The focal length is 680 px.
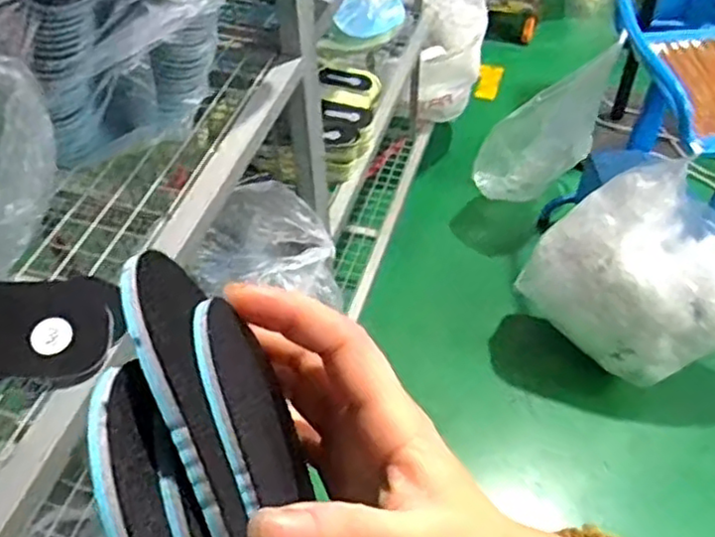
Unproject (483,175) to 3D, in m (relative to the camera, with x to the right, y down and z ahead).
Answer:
(0.316, -0.233, 1.691)

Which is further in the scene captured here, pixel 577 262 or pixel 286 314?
pixel 577 262

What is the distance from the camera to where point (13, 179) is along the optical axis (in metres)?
0.536

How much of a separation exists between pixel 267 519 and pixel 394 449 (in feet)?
0.176

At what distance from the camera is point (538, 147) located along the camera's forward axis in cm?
160.0

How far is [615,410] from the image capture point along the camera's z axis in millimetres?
1655

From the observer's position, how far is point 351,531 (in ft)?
0.572

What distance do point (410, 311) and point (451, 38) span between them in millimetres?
677

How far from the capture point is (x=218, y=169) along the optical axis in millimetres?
633

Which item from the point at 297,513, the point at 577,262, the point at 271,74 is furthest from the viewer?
the point at 577,262

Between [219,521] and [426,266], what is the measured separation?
5.412 ft

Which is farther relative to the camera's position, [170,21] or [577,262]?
[577,262]

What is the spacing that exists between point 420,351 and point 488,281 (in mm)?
259

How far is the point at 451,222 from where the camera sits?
6.268 ft

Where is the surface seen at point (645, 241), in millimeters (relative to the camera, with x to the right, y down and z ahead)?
(536, -50, 1249)

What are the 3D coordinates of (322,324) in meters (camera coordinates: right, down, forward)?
(-0.011, 0.018, 0.217)

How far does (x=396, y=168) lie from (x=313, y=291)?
83.6cm

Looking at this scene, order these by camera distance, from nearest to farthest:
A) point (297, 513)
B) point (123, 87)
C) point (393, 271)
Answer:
point (297, 513) < point (123, 87) < point (393, 271)

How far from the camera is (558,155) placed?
1592 millimetres

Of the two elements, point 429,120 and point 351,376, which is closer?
point 351,376

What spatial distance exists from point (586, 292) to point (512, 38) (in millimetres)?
1219

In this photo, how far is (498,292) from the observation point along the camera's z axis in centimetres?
176.6

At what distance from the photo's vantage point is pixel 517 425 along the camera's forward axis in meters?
1.454
